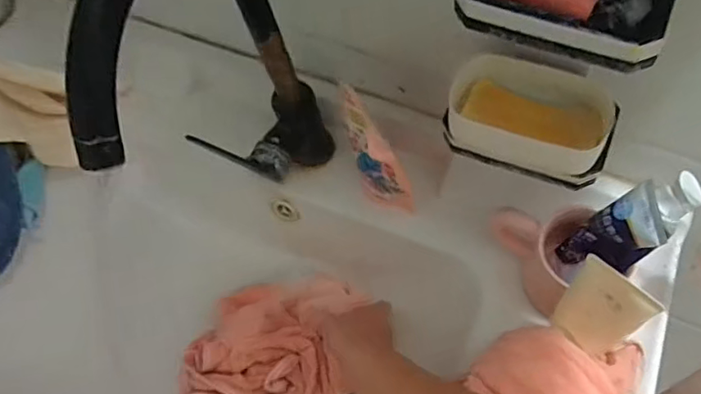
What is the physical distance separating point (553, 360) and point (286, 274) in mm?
321

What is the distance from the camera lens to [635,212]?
0.420m

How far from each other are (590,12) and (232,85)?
450 millimetres

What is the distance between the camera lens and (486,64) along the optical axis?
0.455m

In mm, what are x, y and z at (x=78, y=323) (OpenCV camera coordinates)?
(-280, 132, 645)

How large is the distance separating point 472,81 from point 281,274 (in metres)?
0.315

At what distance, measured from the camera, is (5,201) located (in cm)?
57.3

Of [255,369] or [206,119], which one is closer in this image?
[255,369]

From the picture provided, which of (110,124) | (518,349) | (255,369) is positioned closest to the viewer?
(110,124)

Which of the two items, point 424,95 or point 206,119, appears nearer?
point 424,95

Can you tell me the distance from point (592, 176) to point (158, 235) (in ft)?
1.593

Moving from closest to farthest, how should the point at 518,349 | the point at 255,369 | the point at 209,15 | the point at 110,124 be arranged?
the point at 110,124 < the point at 518,349 < the point at 255,369 < the point at 209,15

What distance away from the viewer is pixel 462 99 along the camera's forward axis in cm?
45.3

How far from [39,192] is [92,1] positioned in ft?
1.173

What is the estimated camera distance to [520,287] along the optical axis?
0.530 meters

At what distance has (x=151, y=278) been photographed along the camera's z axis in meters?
0.684

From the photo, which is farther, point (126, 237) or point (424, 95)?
point (126, 237)

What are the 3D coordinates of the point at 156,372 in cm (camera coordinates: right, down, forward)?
(-21.2, 19.5, 67.5)

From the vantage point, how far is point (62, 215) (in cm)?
64.1

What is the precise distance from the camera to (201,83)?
671 millimetres

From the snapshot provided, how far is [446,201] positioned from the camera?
57.9cm

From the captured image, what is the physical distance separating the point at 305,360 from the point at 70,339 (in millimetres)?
252

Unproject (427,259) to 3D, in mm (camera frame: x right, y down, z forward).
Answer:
(80, 64, 584)
